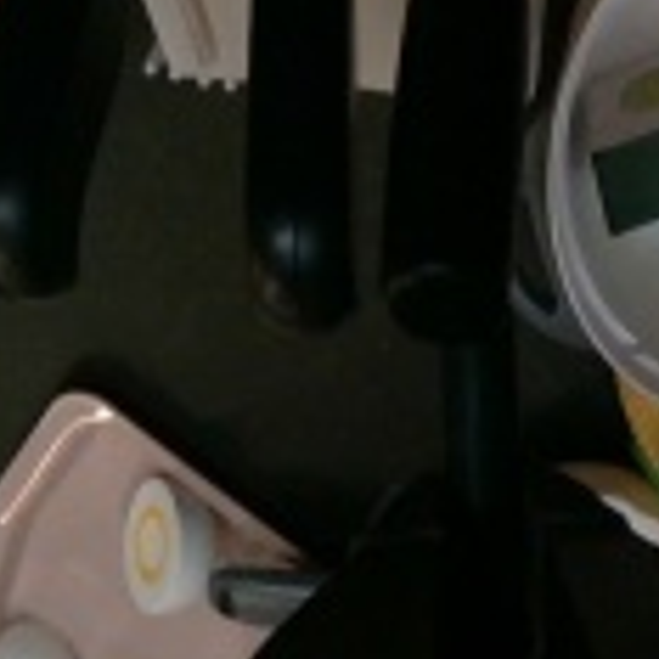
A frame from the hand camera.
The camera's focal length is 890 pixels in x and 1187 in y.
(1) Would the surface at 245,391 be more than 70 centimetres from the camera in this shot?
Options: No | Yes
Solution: No
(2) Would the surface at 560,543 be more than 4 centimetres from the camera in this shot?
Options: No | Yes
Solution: Yes
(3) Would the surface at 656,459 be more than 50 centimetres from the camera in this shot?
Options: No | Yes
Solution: No
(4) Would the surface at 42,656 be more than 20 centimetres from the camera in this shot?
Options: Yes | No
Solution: Yes
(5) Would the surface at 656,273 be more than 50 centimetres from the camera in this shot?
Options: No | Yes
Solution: No
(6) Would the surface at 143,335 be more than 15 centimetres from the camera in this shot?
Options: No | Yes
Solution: Yes
